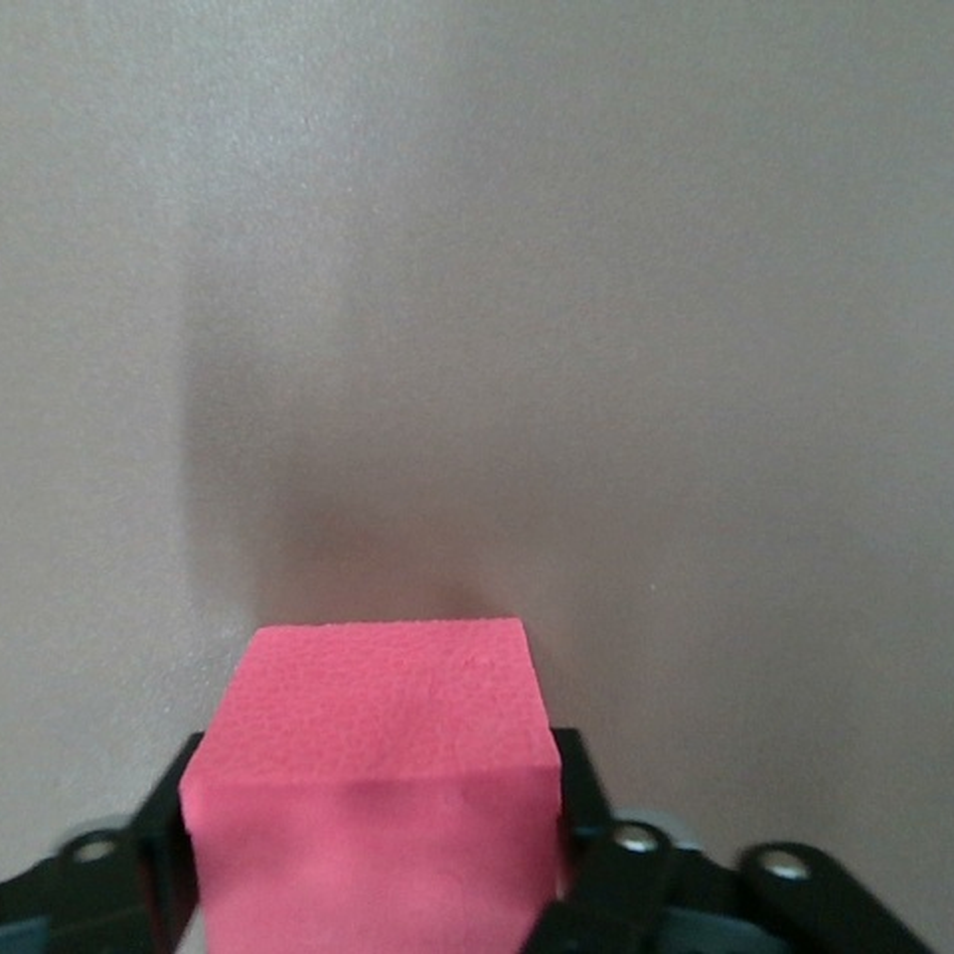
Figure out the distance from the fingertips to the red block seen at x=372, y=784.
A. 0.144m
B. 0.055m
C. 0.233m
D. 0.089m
B
